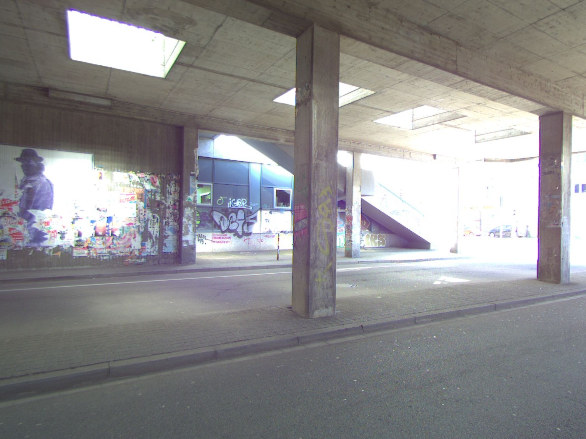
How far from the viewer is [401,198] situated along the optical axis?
19836 mm

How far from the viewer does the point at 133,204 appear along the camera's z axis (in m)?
11.9

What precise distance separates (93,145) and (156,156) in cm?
178

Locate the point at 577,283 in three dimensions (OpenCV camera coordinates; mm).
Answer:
(6648, 1444, 8287)

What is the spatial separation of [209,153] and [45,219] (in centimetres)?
718

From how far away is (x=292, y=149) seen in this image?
556 cm

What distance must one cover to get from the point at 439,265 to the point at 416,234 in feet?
26.6

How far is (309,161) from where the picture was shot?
5.19 metres

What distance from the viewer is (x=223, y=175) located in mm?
16900

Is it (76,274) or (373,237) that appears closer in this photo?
(76,274)

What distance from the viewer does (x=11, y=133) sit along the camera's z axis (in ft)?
34.2

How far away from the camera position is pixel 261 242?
1782 cm

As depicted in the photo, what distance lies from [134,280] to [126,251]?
309 centimetres

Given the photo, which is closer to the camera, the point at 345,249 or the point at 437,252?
the point at 345,249

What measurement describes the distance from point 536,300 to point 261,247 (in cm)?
1258

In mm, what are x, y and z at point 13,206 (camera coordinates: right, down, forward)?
(-7630, -341, 10422)

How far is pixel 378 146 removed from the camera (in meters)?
16.6

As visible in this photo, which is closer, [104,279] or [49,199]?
[104,279]

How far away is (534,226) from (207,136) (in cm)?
1285

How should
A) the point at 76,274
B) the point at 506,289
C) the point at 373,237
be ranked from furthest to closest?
the point at 373,237 → the point at 76,274 → the point at 506,289

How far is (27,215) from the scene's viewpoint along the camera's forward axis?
34.7ft

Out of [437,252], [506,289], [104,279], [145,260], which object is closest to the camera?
[506,289]

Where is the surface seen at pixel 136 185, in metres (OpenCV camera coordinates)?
(-4.92, -1.04, 11.86)
